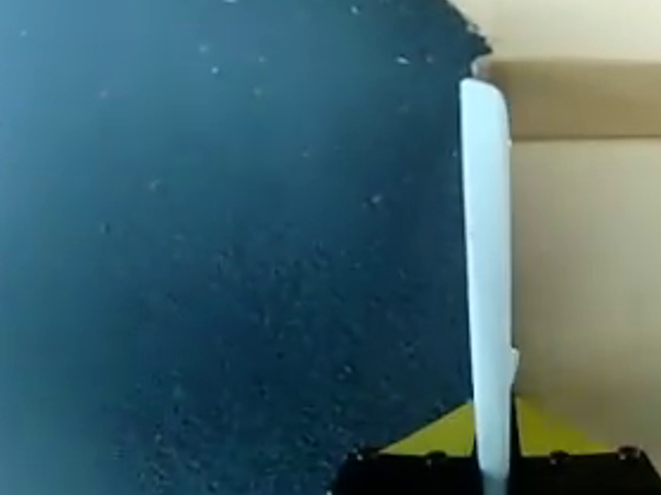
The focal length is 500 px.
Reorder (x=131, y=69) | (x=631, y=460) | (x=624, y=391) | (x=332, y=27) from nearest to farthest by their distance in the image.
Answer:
1. (x=631, y=460)
2. (x=624, y=391)
3. (x=332, y=27)
4. (x=131, y=69)

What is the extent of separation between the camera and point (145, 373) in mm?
134

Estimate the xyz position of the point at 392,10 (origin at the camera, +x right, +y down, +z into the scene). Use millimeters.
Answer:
(12, -58, 113)

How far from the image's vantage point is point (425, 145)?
10.9 cm

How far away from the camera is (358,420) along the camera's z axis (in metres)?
0.114

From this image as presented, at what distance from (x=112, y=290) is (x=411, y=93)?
0.100 meters

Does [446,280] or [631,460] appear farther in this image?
[446,280]

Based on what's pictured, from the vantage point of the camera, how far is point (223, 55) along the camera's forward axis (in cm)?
12.7

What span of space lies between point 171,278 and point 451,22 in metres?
0.096

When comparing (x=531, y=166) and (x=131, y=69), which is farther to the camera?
(x=131, y=69)

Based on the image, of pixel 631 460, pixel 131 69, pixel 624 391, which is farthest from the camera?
pixel 131 69

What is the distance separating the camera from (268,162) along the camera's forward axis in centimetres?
12.1

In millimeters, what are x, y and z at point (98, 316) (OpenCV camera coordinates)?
(-73, 20, 140)

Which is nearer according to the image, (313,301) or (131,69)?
(313,301)

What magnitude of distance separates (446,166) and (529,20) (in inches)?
1.61

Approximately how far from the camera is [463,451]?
0.081 meters

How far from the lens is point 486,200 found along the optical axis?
0.078 metres

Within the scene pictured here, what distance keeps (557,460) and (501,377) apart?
0.69 inches

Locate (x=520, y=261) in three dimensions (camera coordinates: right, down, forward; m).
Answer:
(0.041, 0.003, 0.103)

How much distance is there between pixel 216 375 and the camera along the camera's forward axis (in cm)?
12.6

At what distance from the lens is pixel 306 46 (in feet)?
0.391

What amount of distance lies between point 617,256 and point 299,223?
7.3cm
